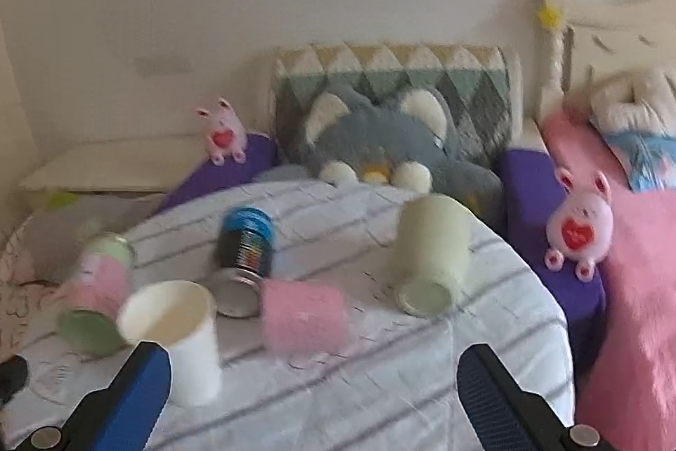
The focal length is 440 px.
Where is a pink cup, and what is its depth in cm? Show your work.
Location: (302, 317)
Endpoints: (261, 316), (346, 316)
Size in pixels = 346 - 261 = 85 px
Real size ≈ 6.6 cm
Distance = focal length × real size / size in pixels = 440 × 6.6 / 85 = 34.2 cm
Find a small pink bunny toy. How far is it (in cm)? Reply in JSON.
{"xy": [579, 231], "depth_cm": 57.7}
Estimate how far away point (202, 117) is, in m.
1.064
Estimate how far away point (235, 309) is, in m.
0.403
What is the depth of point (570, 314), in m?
0.561
